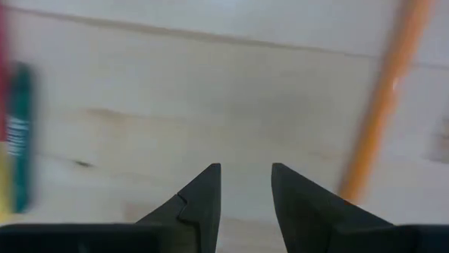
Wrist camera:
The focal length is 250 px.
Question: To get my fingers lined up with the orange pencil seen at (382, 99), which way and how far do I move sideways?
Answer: Right: 0.064 meters.

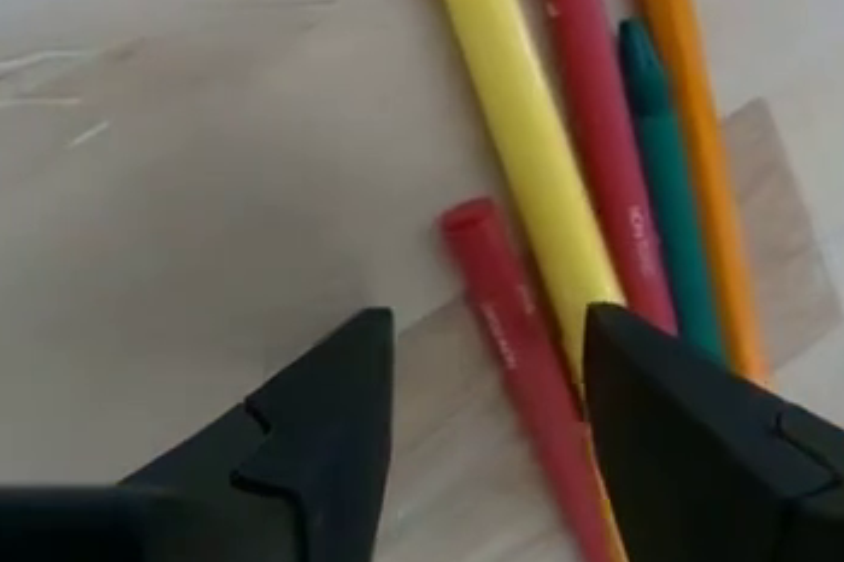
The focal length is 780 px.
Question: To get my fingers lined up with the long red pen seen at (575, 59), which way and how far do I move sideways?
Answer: Right: 0.012 meters.

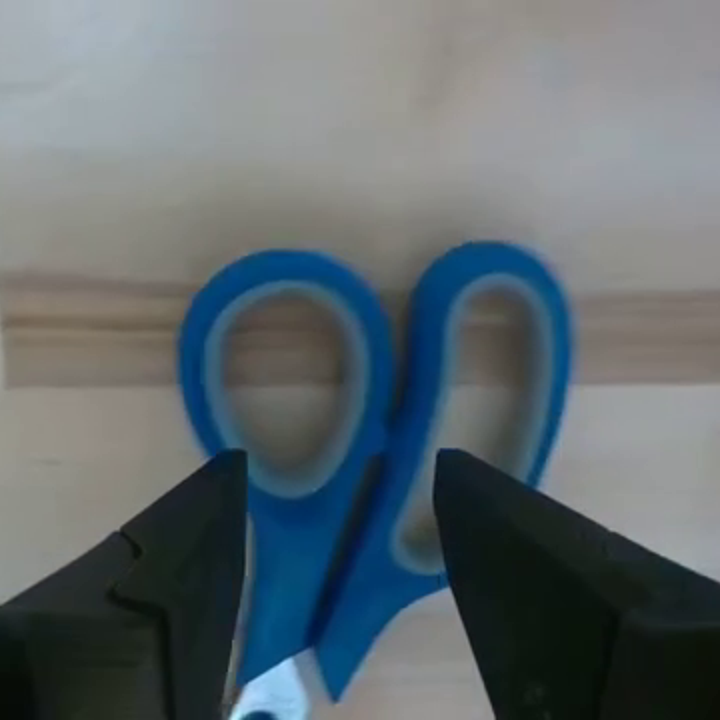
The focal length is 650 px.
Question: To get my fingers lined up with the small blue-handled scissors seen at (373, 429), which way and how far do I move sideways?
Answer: Right: 0.007 meters.

